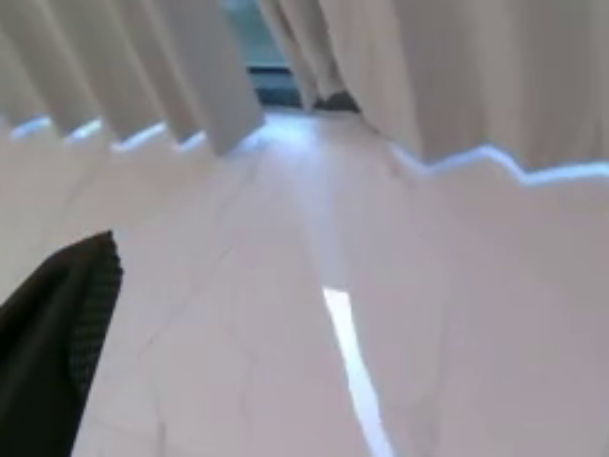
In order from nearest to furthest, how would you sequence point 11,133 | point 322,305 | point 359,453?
point 359,453 → point 322,305 → point 11,133

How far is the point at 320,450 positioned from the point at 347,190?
60.6 cm

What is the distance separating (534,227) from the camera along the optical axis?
1376 mm

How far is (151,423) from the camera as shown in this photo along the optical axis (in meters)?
1.275

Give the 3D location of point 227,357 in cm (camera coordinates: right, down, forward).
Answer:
(-12.7, 21.8, 134.6)

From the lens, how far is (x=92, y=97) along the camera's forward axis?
1955mm

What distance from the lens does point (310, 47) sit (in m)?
1.673

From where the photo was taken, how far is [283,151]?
175.9 cm

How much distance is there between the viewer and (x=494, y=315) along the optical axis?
4.107 ft

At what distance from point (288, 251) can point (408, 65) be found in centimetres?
41.0

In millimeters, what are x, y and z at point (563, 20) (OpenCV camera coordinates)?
(427, -340, 1304)

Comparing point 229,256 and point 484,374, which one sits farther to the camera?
point 229,256

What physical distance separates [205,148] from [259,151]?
14.8 cm

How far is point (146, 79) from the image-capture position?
183.1cm

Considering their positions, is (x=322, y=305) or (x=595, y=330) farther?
(x=322, y=305)

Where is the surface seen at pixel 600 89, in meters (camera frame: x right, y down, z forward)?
(0.497, -0.232, 1.319)

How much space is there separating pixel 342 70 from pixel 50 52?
0.807 metres

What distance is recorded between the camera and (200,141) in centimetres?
190.4

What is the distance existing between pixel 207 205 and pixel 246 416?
22.72 inches

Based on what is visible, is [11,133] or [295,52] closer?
[295,52]

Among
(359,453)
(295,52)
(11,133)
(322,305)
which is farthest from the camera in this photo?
(11,133)

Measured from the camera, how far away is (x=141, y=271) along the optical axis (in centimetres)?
155.8

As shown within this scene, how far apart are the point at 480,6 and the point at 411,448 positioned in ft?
2.475
